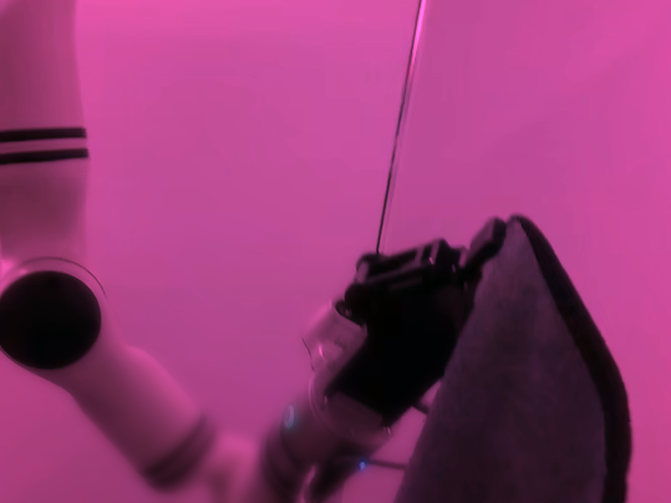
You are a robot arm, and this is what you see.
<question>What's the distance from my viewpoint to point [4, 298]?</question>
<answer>About 0.418 m</answer>
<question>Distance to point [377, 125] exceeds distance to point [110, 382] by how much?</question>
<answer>About 0.329 m</answer>
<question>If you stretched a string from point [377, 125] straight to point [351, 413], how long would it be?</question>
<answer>About 0.428 m</answer>
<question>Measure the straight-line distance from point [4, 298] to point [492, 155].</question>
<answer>About 0.519 m</answer>
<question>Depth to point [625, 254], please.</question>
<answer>About 0.796 m</answer>
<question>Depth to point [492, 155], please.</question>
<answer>About 0.784 m</answer>
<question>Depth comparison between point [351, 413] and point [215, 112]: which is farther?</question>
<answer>Point [215, 112]</answer>
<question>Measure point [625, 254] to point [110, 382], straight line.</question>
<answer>About 0.565 m</answer>
